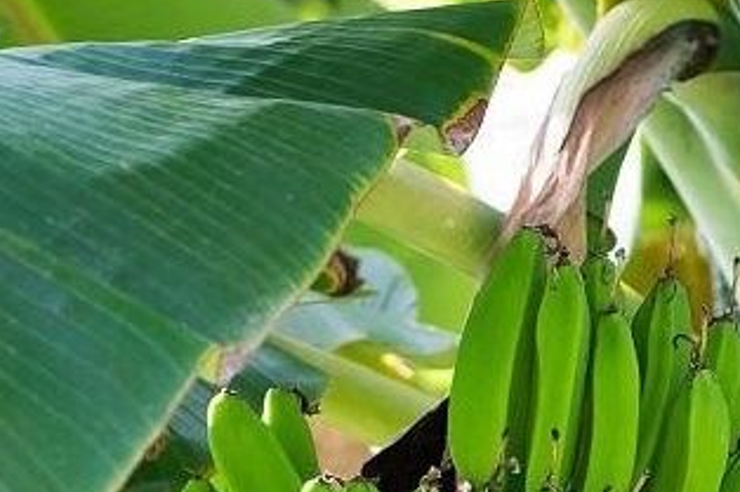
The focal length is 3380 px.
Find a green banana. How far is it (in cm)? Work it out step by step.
Position in the image: (496, 358)
Edge pixels: (470, 483), (529, 227)
Size in pixels = √((529 − 470)² + (483 − 227)²) = 263 px
Physical size ≈ 17.4 cm
Distance = focal length × physical size / size in pixels = 3380 × 17.4 / 263 = 223.6 cm
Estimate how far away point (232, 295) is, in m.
2.013
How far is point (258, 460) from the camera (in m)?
2.272
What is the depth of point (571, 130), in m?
2.353
